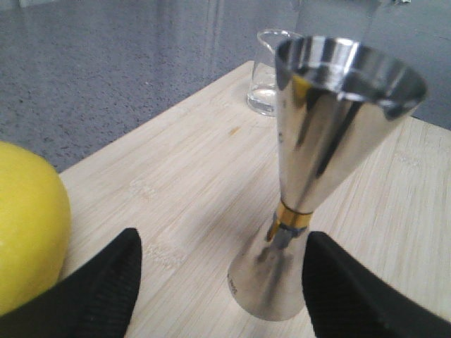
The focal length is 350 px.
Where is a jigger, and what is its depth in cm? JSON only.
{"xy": [335, 116], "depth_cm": 10.1}
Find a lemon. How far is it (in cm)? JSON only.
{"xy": [35, 209], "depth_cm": 12.3}
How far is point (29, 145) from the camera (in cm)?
25.4
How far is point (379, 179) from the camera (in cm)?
26.0
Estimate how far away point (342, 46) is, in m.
0.131
